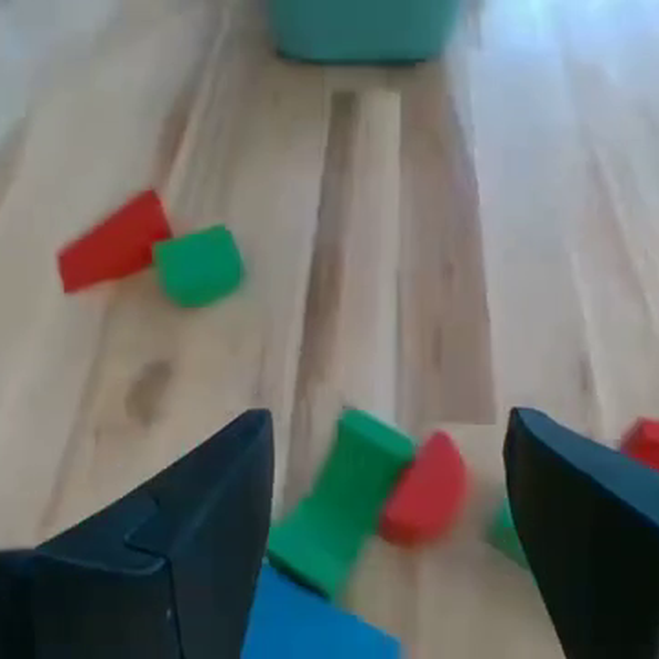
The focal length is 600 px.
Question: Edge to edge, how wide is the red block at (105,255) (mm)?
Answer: 29 mm

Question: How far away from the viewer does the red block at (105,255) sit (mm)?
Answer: 298 mm

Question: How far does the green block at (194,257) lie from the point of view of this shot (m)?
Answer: 0.284 m

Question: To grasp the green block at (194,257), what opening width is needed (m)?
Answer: 0.038 m

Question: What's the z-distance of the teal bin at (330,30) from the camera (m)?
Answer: 0.375 m

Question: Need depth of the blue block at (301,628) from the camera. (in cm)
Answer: 20.1 cm

